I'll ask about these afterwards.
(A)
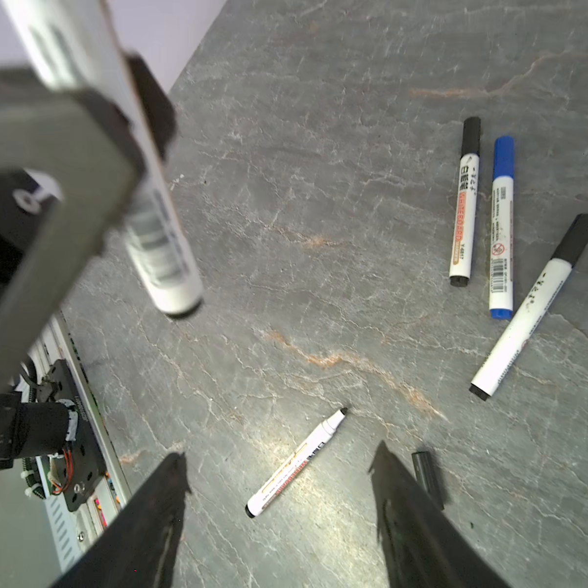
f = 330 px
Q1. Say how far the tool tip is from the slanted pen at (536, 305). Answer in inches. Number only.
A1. 8.7

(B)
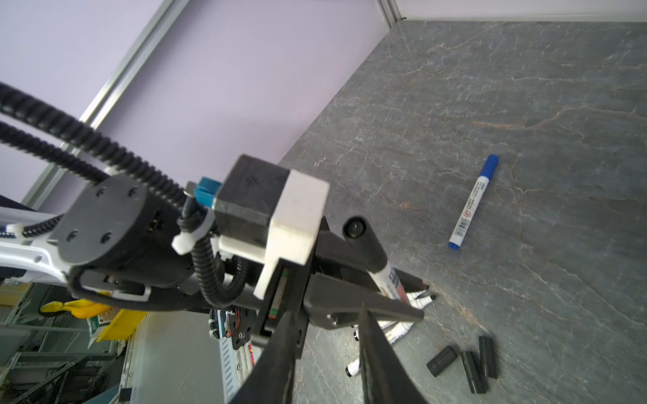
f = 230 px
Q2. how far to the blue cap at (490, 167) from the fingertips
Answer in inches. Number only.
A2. 12.9

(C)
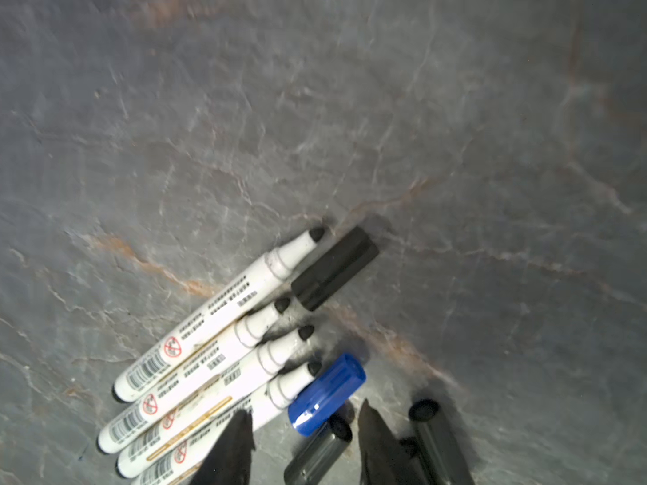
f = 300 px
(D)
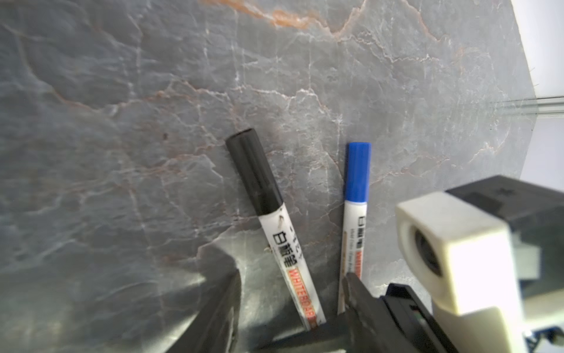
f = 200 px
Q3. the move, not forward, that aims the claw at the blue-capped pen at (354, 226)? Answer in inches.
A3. right by 1.7, then up by 0.2

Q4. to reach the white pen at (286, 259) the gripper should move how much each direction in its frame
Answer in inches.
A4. right by 0.1, then up by 0.1, then forward by 0.5

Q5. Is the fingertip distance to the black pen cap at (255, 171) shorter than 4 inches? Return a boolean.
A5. True

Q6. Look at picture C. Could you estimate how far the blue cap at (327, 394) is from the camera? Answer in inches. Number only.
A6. 4.6

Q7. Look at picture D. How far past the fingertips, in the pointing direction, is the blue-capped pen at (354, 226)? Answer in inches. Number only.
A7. 1.4

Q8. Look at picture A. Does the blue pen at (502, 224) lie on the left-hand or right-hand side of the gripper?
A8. right

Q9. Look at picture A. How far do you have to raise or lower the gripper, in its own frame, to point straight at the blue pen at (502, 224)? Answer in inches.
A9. up by 0.5

